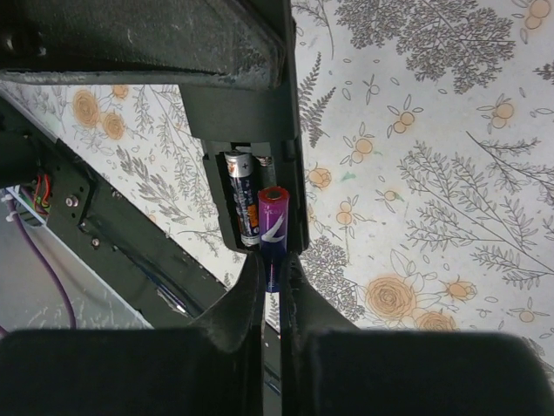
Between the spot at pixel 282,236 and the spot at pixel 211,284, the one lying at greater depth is the spot at pixel 211,284.
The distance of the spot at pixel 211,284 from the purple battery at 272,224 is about twenty-eight centimetres.
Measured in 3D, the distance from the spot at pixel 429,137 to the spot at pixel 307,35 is twelve centimetres.
